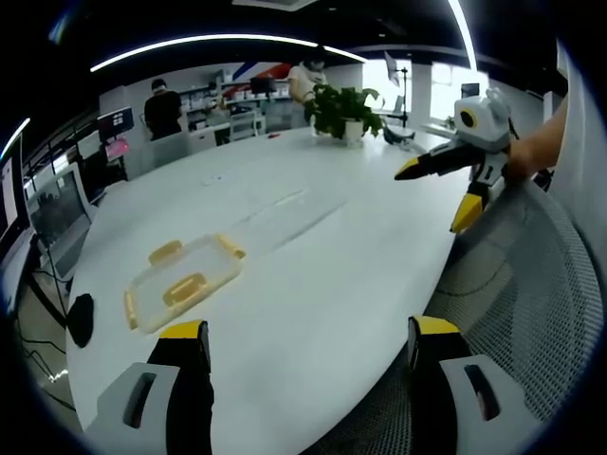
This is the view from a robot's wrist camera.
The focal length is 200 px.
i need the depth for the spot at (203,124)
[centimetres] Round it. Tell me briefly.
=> The spot at (203,124) appears at a camera distance of 360 cm.
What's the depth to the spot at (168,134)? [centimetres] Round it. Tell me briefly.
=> Looking through the camera, the spot at (168,134) is about 167 cm away.
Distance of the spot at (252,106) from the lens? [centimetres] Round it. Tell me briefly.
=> From the lens, the spot at (252,106) is about 446 cm away.
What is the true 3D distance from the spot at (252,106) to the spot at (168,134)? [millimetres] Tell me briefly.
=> Taking depth into account, the spot at (252,106) and the spot at (168,134) are 3521 mm apart.
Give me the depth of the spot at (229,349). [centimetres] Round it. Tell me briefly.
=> In camera coordinates, the spot at (229,349) has a depth of 17 cm.
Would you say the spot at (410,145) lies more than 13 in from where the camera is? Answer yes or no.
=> yes
